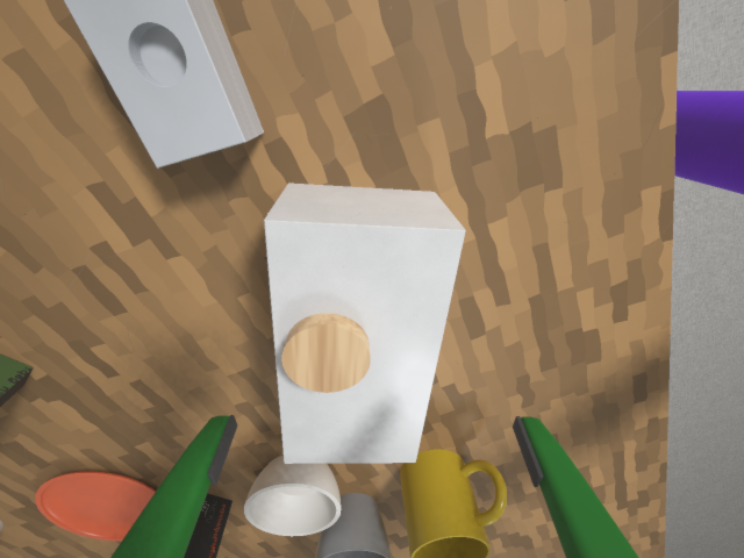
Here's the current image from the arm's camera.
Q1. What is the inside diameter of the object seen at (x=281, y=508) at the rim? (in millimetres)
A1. 85mm

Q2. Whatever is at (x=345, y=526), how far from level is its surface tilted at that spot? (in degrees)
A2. 79 degrees

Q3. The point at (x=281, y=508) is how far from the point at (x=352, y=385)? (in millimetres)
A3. 270mm

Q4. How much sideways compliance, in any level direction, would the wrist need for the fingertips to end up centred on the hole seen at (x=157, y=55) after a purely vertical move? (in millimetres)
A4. 152mm

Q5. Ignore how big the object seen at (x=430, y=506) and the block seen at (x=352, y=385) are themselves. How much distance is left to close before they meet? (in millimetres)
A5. 96mm

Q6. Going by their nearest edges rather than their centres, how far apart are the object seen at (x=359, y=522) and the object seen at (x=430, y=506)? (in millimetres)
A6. 33mm

